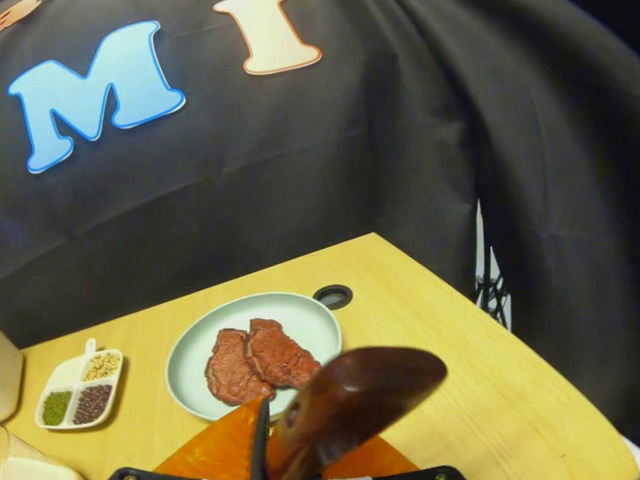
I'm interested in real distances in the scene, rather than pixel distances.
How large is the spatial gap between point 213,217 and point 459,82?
1.960 ft

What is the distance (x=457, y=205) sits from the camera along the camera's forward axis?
0.628 m

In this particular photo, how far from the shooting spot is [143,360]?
0.320 meters

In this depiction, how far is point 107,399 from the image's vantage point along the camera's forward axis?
24.2cm

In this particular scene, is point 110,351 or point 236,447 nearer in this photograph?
point 236,447

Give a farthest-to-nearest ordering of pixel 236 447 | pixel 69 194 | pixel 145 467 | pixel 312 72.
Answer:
pixel 312 72 → pixel 69 194 → pixel 145 467 → pixel 236 447

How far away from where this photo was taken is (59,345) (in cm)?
36.6

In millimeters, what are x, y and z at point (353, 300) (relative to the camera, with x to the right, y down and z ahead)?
(43, 86, 372)

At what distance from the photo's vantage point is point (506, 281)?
0.630m

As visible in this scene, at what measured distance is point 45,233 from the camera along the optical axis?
0.405m

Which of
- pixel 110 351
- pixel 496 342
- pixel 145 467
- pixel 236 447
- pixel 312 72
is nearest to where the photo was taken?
pixel 236 447

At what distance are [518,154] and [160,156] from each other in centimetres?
66.5

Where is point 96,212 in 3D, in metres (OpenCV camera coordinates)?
(-0.411, -0.074, 0.451)

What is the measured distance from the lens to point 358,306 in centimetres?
35.8

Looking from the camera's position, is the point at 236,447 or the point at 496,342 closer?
the point at 236,447

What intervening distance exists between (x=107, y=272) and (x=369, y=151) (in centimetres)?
60.3

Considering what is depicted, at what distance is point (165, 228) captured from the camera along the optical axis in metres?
0.515

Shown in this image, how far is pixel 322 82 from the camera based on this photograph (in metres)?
0.544

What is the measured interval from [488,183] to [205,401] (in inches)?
26.19

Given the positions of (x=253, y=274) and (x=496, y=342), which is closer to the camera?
(x=496, y=342)

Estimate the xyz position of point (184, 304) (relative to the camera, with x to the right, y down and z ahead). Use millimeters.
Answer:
(-215, 113, 434)

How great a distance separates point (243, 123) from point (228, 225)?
225 mm

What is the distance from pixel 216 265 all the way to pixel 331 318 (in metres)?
0.343
